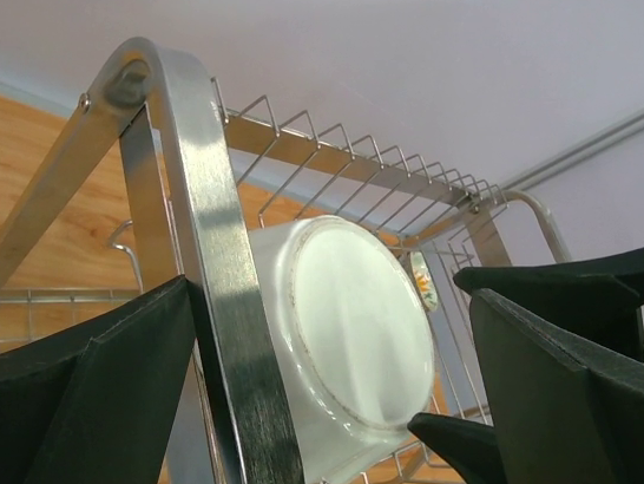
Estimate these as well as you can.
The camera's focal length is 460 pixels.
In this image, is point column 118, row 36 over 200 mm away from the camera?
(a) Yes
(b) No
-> a
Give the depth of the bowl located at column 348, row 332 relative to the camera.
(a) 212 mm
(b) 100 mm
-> a
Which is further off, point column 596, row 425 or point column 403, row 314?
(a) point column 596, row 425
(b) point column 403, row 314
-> b
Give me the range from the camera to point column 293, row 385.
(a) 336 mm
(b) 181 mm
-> b
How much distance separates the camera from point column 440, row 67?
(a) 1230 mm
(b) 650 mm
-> b
